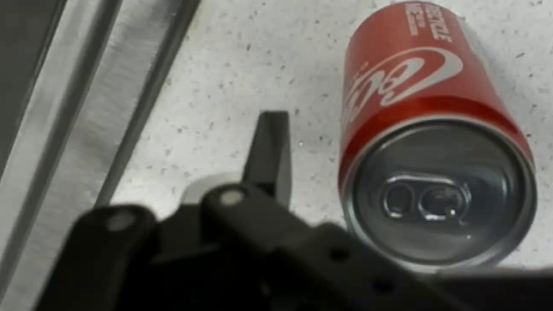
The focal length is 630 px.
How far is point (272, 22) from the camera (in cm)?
27.0
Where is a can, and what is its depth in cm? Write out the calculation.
Pixel: (435, 164)
Opposite edges: (341, 144), (517, 125)
Size in pixels = √((517 − 341)² + (144 − 125)²) = 177 px
Actual size ≈ 5.0 cm
Distance = focal length × actual size / size in pixels = 630 × 5.0 / 177 = 17.8 cm
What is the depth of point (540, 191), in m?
0.299
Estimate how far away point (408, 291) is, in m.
0.085
